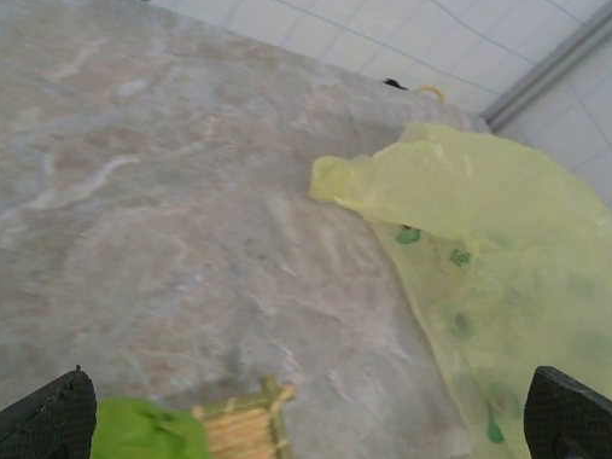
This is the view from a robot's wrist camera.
Operator: Which one is less deep in the scene, the surface at column 343, row 63 or the surface at column 251, row 423? Answer in JSON.
Robot: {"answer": "surface at column 251, row 423"}
Operator: The surface at column 203, row 277 — depth in centimetres? Answer in JSON.
Robot: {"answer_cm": 31.9}
Operator: camera to the surface at column 355, row 48 distance pls
Measure in centimetres. Answer in JSON.
Robot: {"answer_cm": 62.1}
Operator: At what distance from the camera does the surface at column 382, row 389 appear in centimetres? Answer in JSON.
Robot: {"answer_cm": 35.3}
Operator: From where this photo was taken, how far away is the surface at column 559, row 198 in centimetres? Answer in JSON.
Robot: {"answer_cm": 51.7}
